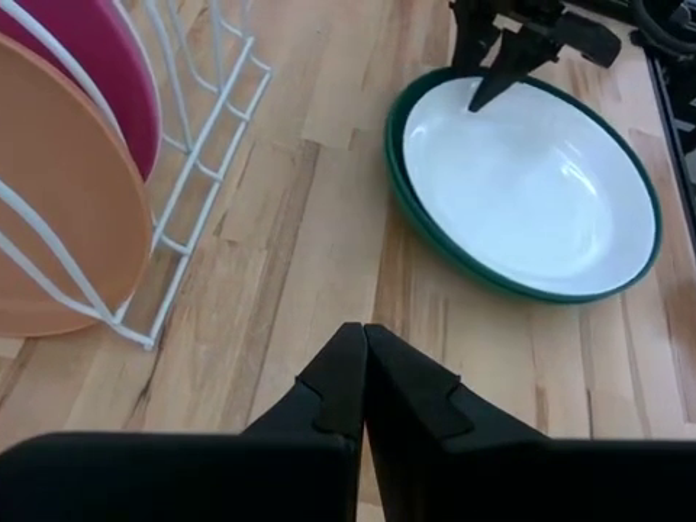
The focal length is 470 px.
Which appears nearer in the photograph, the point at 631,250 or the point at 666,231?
the point at 631,250

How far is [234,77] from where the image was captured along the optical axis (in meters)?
0.41

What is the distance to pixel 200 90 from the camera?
16.25 inches

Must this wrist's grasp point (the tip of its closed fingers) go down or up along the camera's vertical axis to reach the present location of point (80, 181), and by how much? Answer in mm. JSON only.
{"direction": "up", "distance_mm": 62}

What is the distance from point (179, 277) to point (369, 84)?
27.9 centimetres

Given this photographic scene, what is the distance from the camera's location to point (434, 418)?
64 mm

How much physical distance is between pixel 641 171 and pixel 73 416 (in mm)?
493

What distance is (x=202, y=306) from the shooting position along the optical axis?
1.055 feet

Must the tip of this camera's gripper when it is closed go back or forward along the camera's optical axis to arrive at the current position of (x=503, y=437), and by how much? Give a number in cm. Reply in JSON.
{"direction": "back", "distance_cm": 5.1}

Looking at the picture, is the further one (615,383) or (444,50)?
(444,50)

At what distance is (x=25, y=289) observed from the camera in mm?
278

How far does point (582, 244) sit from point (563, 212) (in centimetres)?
3.5

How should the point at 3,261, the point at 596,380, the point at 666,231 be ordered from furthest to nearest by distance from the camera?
1. the point at 666,231
2. the point at 596,380
3. the point at 3,261

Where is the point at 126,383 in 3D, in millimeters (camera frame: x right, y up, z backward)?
(-139, -77, -284)

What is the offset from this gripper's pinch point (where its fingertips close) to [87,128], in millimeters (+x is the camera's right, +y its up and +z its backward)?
(-130, 85, -110)

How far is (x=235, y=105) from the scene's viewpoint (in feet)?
1.37

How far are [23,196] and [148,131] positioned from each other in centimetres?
7.3

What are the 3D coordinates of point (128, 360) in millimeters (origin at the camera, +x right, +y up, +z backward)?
(-141, -64, -291)

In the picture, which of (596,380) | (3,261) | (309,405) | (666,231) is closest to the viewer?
(309,405)

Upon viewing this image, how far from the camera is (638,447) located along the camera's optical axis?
0.04 m

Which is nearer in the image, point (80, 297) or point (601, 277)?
point (80, 297)

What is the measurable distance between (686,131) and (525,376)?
65.7cm

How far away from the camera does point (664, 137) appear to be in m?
0.57

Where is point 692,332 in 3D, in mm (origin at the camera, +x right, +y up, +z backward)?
(307, -64, -435)

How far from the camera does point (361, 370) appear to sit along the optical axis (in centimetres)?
8.0

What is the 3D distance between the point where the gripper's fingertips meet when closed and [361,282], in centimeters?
25.7

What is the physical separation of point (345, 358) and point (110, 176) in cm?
20.4
